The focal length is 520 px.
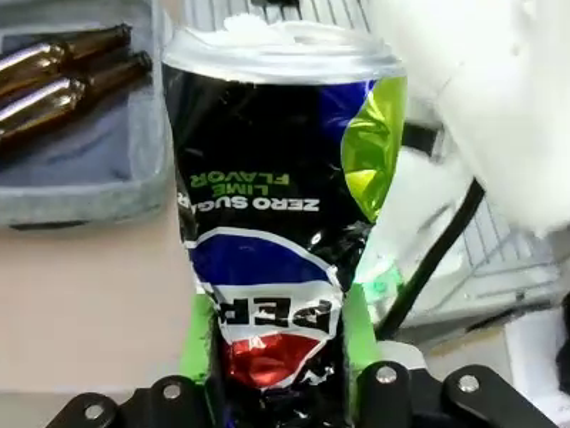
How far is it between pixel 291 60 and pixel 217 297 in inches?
2.29

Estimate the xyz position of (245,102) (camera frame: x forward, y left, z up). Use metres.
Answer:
(0.099, 0.008, 0.022)

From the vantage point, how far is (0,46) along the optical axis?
52.6 cm

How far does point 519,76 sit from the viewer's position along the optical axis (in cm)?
32.3

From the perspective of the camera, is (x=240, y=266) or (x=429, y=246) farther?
(x=429, y=246)

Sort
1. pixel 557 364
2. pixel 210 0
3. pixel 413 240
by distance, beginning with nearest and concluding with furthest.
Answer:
pixel 413 240
pixel 210 0
pixel 557 364

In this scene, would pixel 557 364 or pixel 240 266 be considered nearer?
pixel 240 266

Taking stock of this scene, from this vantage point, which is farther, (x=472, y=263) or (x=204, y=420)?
(x=472, y=263)

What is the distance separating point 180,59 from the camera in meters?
0.103

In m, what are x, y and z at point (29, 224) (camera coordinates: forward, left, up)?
(0.446, 0.240, -0.012)

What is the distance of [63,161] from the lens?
493 millimetres

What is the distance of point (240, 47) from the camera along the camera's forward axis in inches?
4.11

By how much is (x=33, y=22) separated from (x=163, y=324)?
1.290 ft

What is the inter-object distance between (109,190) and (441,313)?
504 mm

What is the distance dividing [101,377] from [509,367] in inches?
32.39

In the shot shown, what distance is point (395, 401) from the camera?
0.105 m

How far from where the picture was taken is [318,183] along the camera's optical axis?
0.107m

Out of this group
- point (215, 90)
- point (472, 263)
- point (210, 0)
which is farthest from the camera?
point (210, 0)

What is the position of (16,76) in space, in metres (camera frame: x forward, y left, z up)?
(0.475, 0.279, 0.141)

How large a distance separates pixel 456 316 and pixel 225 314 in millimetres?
708

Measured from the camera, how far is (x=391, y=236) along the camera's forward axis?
0.557m

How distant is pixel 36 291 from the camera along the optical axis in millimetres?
442

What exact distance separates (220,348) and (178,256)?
0.369m
